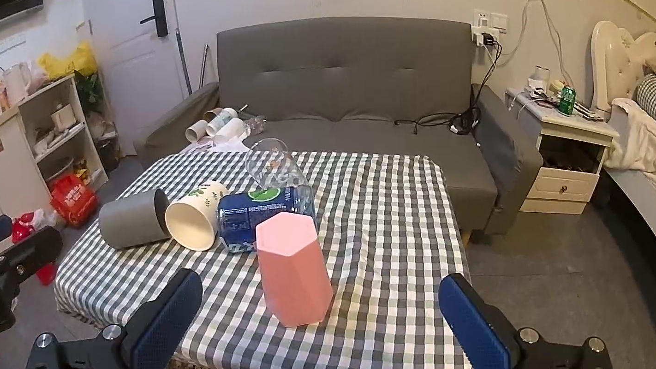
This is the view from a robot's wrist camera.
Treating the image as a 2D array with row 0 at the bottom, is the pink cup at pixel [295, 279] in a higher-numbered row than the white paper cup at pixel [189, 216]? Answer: no
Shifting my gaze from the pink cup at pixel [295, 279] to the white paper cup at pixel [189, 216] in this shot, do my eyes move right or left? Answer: left
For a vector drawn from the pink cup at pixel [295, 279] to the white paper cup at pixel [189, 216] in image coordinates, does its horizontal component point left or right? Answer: left
